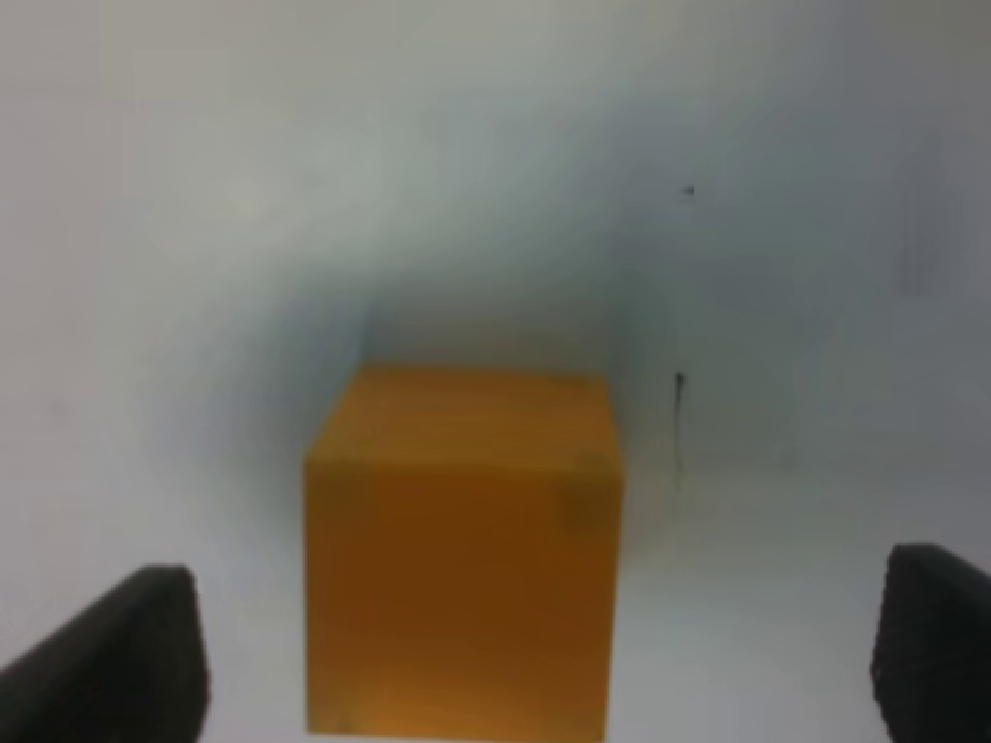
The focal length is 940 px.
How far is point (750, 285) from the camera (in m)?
0.15
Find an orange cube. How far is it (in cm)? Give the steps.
Position in the image: (466, 488)
Edges: (305, 547), (617, 560)
Apparent size = sqrt((617 - 305)^2 + (560 - 547)^2) = 312 px
True size: about 3.7 cm
Distance = focal length * true size / apparent size = 940 * 3.7 / 312 = 11.1 cm
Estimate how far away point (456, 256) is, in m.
0.15
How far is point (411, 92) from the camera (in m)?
0.14
